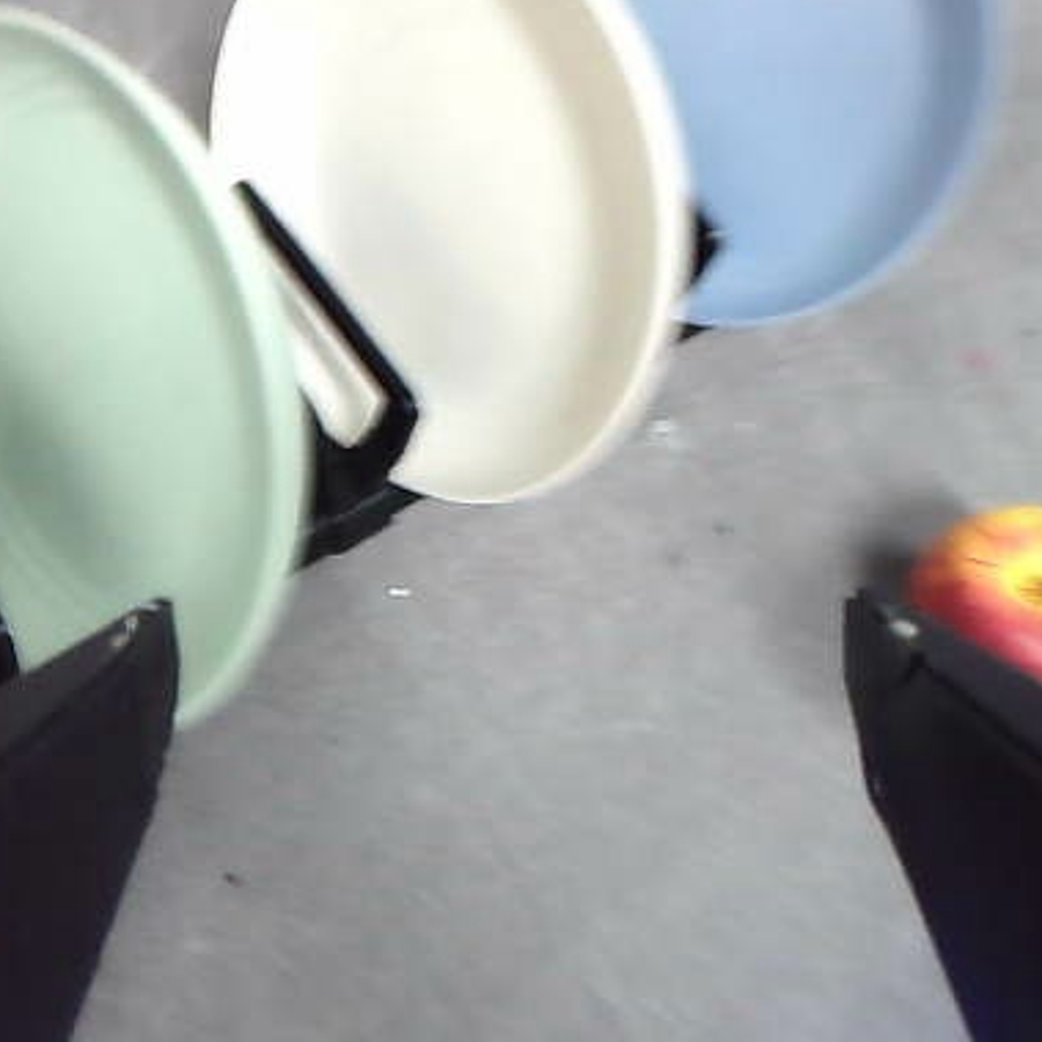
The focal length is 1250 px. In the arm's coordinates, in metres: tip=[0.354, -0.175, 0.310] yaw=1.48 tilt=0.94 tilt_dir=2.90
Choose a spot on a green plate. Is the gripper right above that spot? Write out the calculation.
Green plate: pixel (67, 339)
Going straight down, the gripper lands at: (321, 997)
Offset right in the image ≈ -0.094 m
Offset up in the image ≈ 0.163 m
Image right, in the arm's axes = (cos(yaw), sin(yaw)) = (cos(1.48), sin(1.48)) = (0.091, 0.996)
Image up, in the arm's axes = (-sin(yaw), cos(yaw)) = (-0.996, 0.091)
Move = offset right * image right + offset up * image up = -0.094 * (0.091, 0.996) + 0.163 * (-0.996, 0.091) = (-0.171, -0.079) m
New position = tip + move = (0.354, -0.175) + (-0.171, -0.079) = (0.183, -0.254) m
Length of the move = sqrt((-0.171)^2 + (-0.079)^2) = 0.188 m
Lined up (within 0.02 m)? 0.188 >= 0.02, so no
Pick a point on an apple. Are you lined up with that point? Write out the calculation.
Apple: pixel (1026, 581)
Going straight down, the gripper lands at: (321, 997)
Offset right in the image ≈ 0.227 m
Offset up in the image ≈ 0.126 m
Image right, in the arm's axes = (cos(yaw), sin(yaw)) = (cos(1.48), sin(1.48)) = (0.091, 0.996)
Image up, in the arm's axes = (-sin(yaw), cos(yaw)) = (-0.996, 0.091)
Move = offset right * image right + offset up * image up = 0.227 * (0.091, 0.996) + 0.126 * (-0.996, 0.091) = (-0.105, 0.238) m
New position = tip + move = (0.354, -0.175) + (-0.105, 0.238) = (0.249, 0.063) m
Length of the move = sqrt((-0.105)^2 + 0.238^2) = 0.260 m
Lined up (within 0.02 m)? 0.260 >= 0.02, so no
